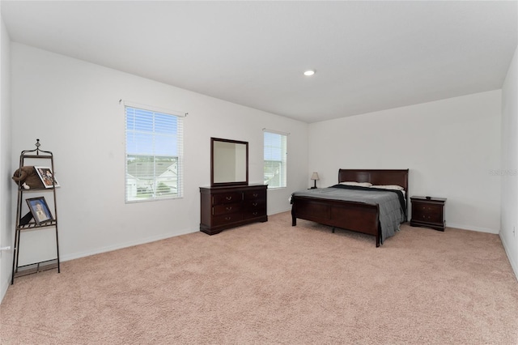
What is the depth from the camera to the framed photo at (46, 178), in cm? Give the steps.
Edges: (34, 166), (59, 186)
Physical span parallel to the image plane ~ 37.0 cm
Span in the image = sqrt((59 - 34)**2 + (186 - 166)**2) = 32 px
Focal length ~ 230 px
Distance = focal length * physical span / span in the image = 230 * 37.0 / 32 = 265.9 cm
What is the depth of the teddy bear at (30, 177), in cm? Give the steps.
Edges: (12, 178), (40, 178)
Physical span parallel to the image plane ~ 30.6 cm
Span in the image = 40 - 12 = 28 px
Distance = focal length * physical span / span in the image = 230 * 30.6 / 28 = 251.4 cm
